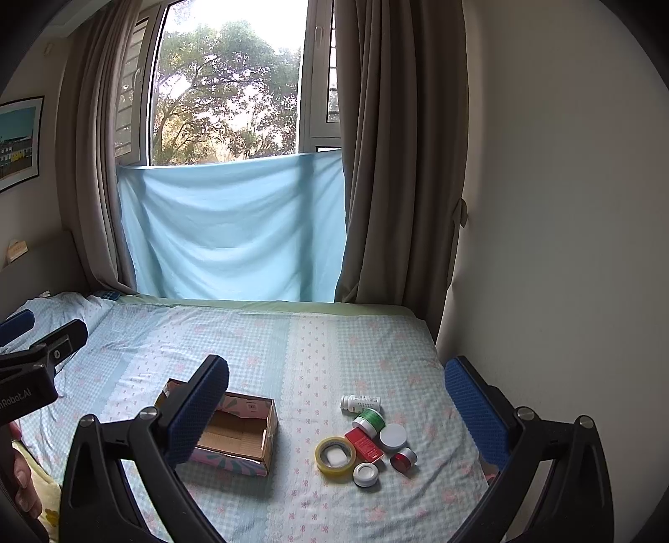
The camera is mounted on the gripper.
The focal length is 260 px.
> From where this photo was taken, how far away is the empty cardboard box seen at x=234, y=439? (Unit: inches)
About 21.4 in.
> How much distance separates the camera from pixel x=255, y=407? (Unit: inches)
Close to 22.8 in.
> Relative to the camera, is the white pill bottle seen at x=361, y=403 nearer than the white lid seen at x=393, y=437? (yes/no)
no
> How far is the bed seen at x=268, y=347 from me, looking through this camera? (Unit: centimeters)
Maybe 86.0 cm.
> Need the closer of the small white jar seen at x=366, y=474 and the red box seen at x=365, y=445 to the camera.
Closer: the small white jar
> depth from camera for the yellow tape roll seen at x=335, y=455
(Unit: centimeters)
The camera is 52.6 cm from the yellow tape roll seen at x=335, y=455.
